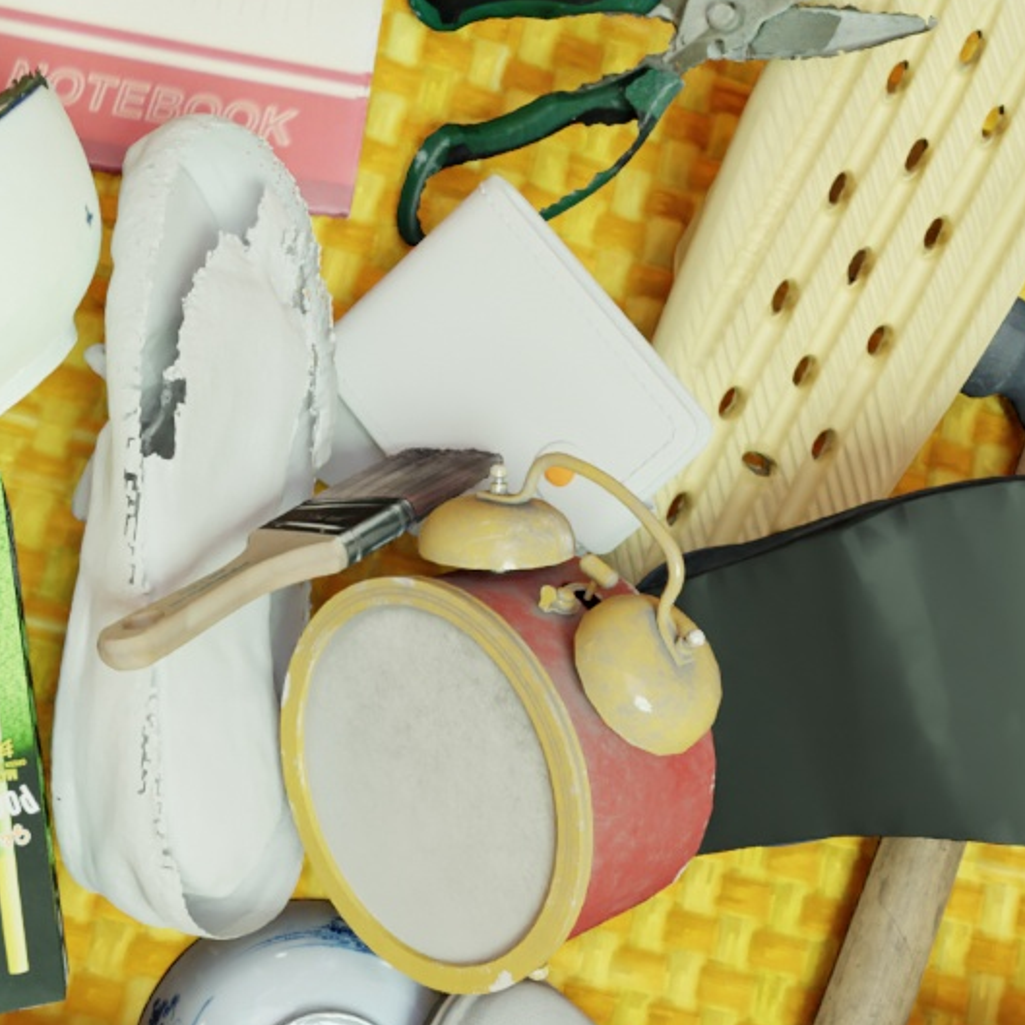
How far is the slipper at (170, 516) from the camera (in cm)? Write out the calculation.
Edge pixels: (232, 121), (165, 926)
Actual span across the view ≈ 24.9 cm
Apparent span = √((232 - 165)² + (926 - 121)²) = 808 px
Focal length ≈ 1780 px
Distance from the camera = focal length · actual span / apparent span = 1780 · 24.9 / 808 = 54.9 cm
